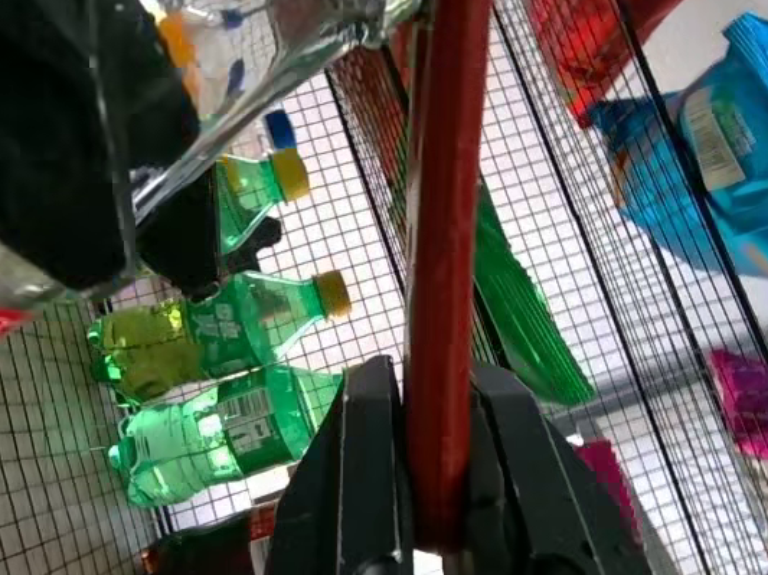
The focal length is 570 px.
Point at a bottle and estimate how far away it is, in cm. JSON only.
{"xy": [255, 422], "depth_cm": 32.1}
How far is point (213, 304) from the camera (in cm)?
33.4
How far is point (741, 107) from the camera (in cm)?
24.1
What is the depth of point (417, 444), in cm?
6.7
